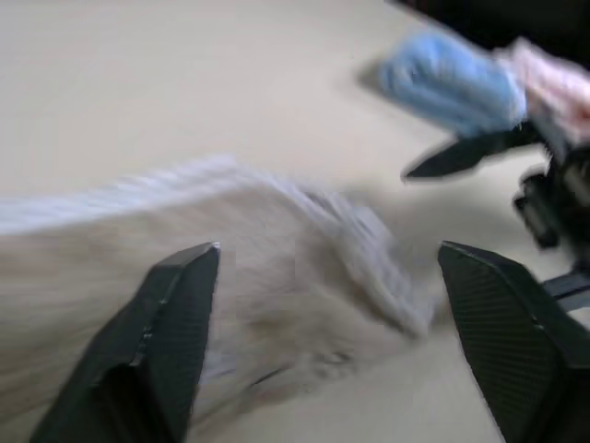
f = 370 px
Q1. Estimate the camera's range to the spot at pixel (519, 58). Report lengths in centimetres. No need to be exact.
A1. 45cm.

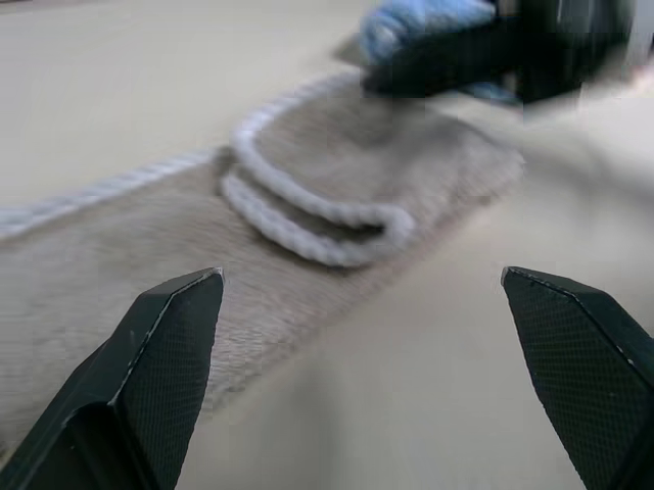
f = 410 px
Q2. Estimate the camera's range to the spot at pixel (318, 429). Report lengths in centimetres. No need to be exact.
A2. 12cm.

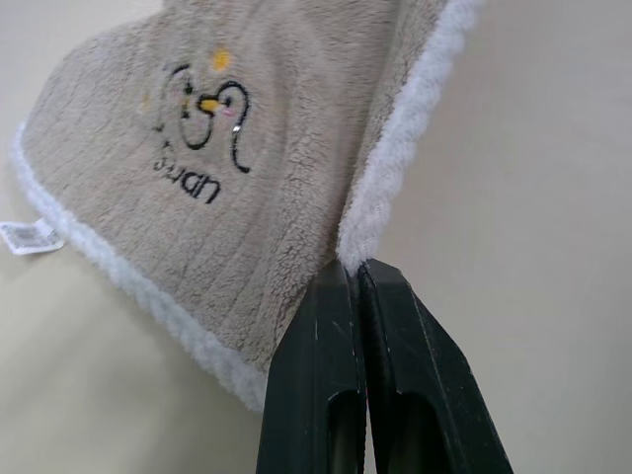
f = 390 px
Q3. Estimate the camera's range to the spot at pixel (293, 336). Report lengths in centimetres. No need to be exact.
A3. 7cm.

